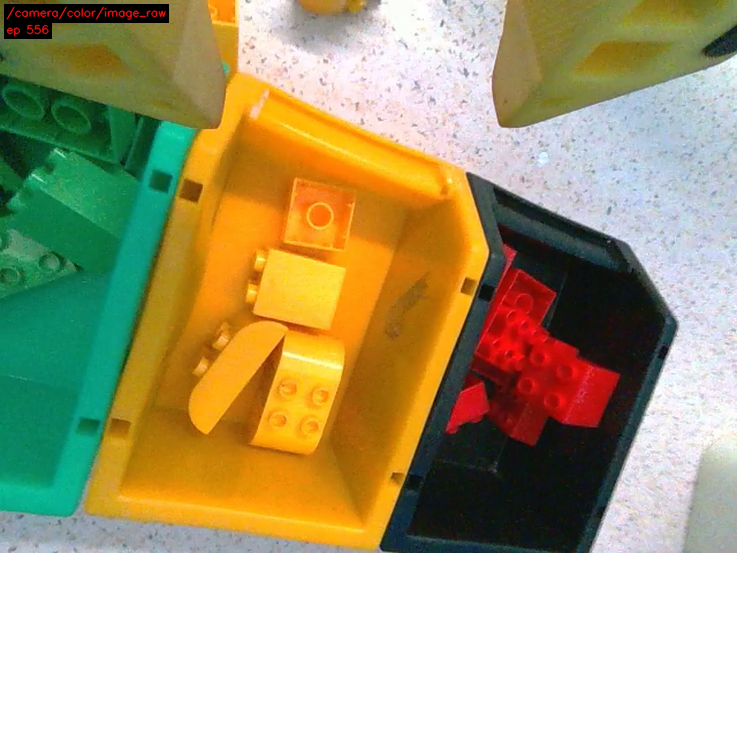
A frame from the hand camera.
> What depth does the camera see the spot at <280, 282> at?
~21 cm
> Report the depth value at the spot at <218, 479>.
~19 cm
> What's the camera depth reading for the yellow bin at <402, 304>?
~23 cm
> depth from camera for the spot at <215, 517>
~17 cm
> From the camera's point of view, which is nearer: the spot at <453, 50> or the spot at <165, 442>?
the spot at <165, 442>
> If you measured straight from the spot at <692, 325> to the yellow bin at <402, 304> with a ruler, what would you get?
~26 cm
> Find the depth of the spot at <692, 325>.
~34 cm
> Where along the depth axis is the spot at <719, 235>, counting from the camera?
~33 cm
